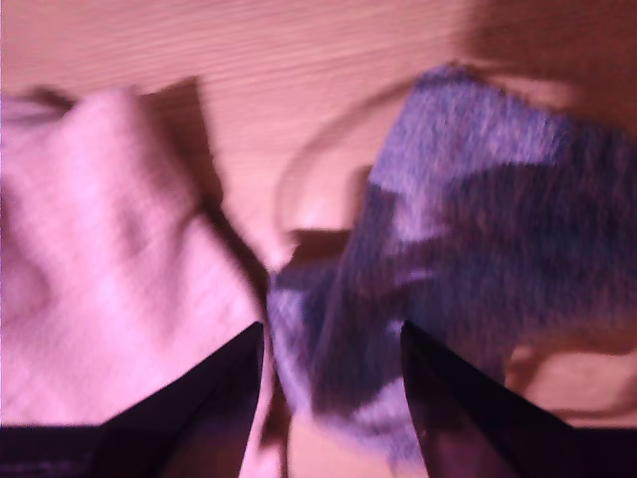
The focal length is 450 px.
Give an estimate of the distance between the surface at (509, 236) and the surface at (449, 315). It's about 1.3 in.
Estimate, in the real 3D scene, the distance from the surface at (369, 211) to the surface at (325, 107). It comes to 2.2 in.
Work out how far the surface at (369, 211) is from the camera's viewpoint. About 5.9 in from the camera.
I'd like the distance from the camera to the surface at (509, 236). Roughly 5.8 in.
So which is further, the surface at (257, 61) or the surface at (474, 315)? The surface at (257, 61), it's more distant.
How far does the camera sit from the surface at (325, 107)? That's 7.1 in.
